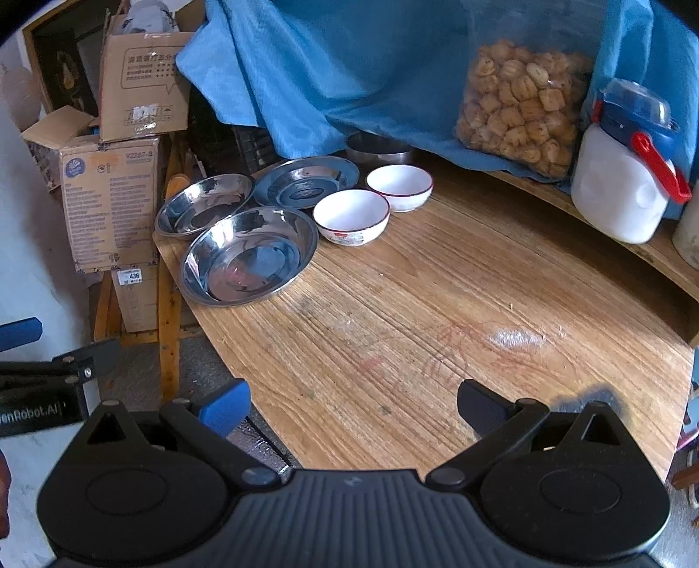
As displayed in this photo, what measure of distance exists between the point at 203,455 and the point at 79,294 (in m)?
1.844

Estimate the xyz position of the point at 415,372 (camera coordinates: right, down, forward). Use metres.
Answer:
(0.051, 0.057, 0.262)

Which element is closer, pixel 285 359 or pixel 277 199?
pixel 285 359

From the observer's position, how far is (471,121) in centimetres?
34.0

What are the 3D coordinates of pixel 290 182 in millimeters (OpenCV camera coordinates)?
(-99, -188, 477)

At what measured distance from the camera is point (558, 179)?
1.006 feet

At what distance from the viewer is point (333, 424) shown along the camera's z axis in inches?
9.47

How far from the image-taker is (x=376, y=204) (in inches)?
14.61

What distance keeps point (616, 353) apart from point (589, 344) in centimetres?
3.5

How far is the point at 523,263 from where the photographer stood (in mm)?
331

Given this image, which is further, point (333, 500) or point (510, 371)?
point (510, 371)

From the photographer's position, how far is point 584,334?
261mm

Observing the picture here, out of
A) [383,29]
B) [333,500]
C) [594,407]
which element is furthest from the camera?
[383,29]

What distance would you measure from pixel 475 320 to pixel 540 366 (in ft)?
0.249

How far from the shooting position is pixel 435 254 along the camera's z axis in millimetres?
351

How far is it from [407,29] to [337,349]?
44.5cm

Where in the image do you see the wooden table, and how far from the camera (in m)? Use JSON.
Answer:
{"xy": [437, 306], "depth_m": 0.304}

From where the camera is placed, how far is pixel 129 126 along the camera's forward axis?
390 millimetres
